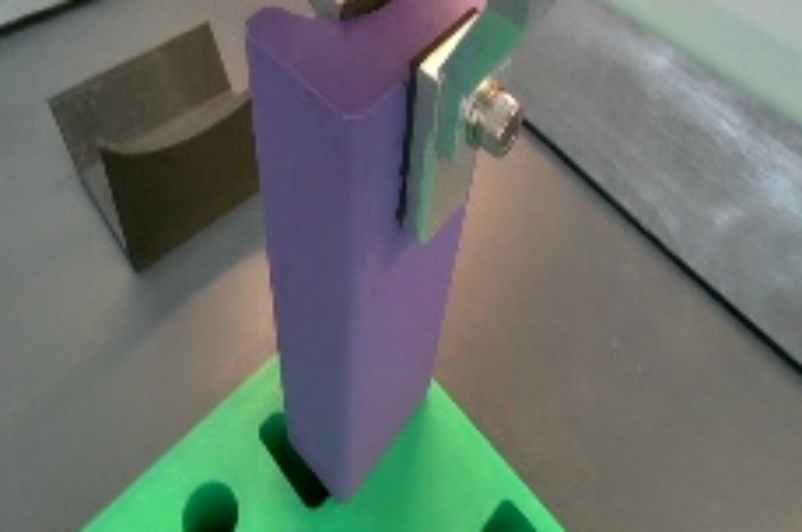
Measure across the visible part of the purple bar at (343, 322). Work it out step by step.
Physical size ~ 14.3 cm
Edges: (333, 491), (362, 19)
Apparent size = sqrt((362 - 333)**2 + (491 - 19)**2) = 473 px
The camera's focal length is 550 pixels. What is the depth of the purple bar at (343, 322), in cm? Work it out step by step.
Depth = focal length * physical size / apparent size = 550 * 14.3 / 473 = 16.6 cm
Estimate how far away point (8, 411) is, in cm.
28.4
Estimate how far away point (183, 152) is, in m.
0.312
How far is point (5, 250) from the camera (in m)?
0.334
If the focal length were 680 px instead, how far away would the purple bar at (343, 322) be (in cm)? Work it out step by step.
Depth = focal length * physical size / apparent size = 680 * 14.3 / 473 = 20.6 cm
